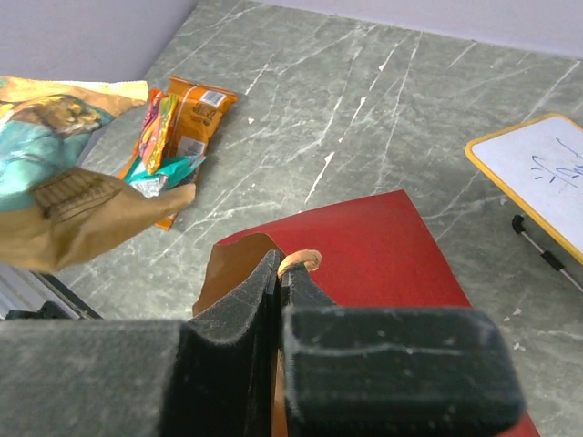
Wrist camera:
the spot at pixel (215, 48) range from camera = 76.6 cm
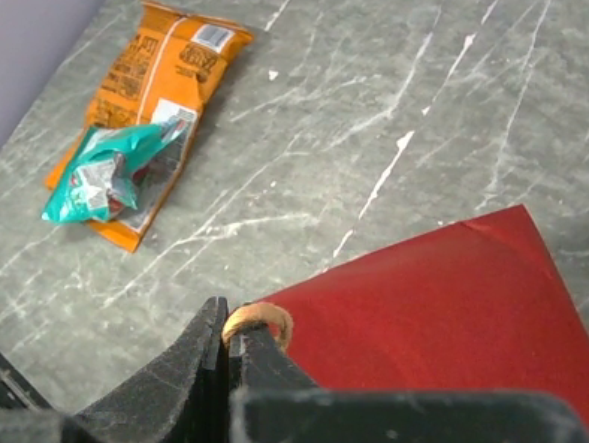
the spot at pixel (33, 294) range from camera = 66.8 cm
